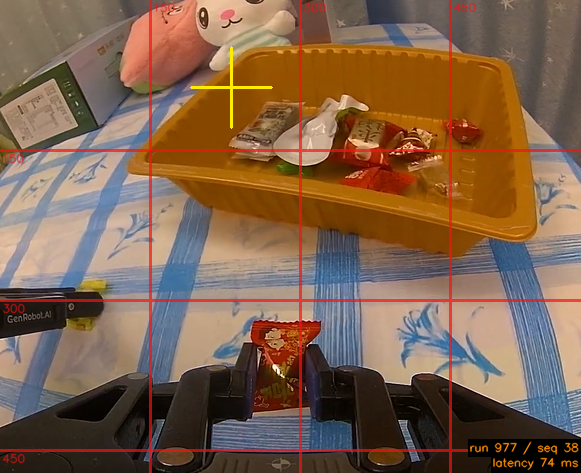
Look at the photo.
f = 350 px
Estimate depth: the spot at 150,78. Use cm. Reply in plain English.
The spot at 150,78 is at a depth of 47.1 centimetres.
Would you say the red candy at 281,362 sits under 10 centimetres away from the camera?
no
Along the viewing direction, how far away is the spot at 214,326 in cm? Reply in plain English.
The distance from the camera to the spot at 214,326 is 22.3 centimetres.
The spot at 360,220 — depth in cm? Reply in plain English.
The camera depth at the spot at 360,220 is 22.1 centimetres.
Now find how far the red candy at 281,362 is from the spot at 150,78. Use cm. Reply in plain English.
The real-world distance between the spot at 150,78 and the red candy at 281,362 is approximately 48.7 centimetres.
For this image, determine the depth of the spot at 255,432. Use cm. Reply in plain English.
The estimated depth of the spot at 255,432 from the camera is 17.2 centimetres.
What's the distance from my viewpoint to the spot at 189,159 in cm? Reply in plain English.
The spot at 189,159 lies at roughly 29.3 centimetres from the camera.
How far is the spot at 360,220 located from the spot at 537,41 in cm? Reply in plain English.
From the spot at 360,220 to the spot at 537,41 it is 59.6 centimetres.
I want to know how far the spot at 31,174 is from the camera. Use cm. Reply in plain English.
Seen from the camera, the spot at 31,174 lies at a depth of 45.2 centimetres.
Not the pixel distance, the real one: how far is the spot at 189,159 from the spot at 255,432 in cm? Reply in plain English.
Taking depth into account, the spot at 189,159 and the spot at 255,432 are 21.9 centimetres apart.
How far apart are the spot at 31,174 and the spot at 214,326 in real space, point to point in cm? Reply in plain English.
The actual distance between the spot at 31,174 and the spot at 214,326 is close to 45.1 centimetres.
